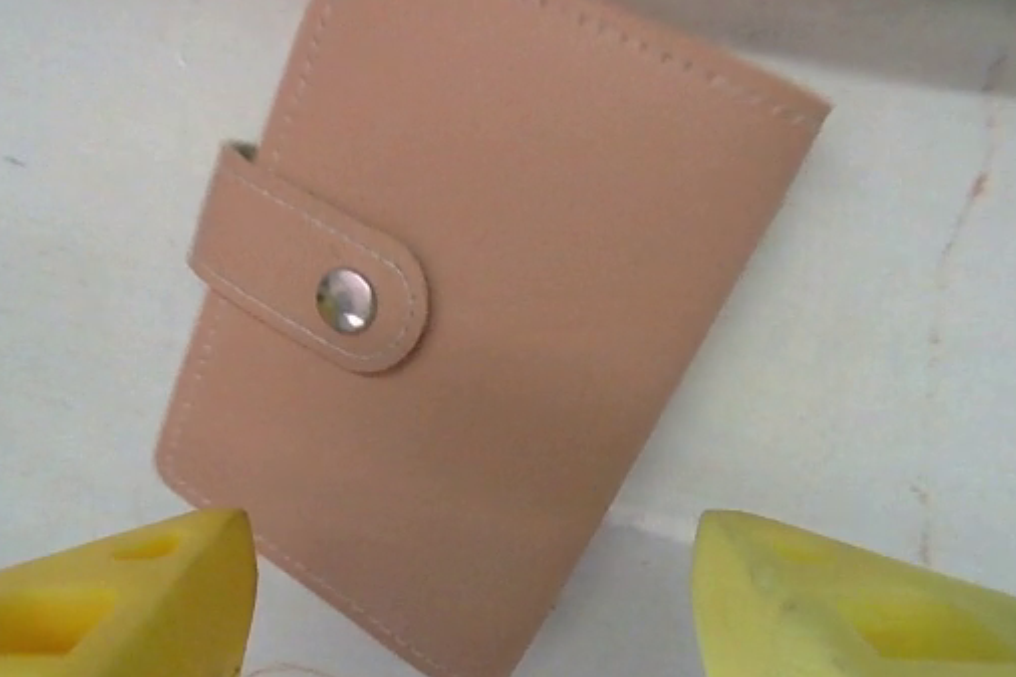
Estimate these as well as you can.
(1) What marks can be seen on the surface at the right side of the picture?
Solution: There are faint reddish-brown streaks running down the pale surface.
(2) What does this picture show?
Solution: A pinkish-tan wallet or card holder with a snap strap lies on a pale surface, with two yellow gripper fingers at the bottom of the view.
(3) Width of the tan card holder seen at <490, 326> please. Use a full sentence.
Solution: Edge to edge, the tan card holder seen at <490, 326> spans 7.8cm.
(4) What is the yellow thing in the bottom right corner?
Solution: It is one of the gripper's fingers.
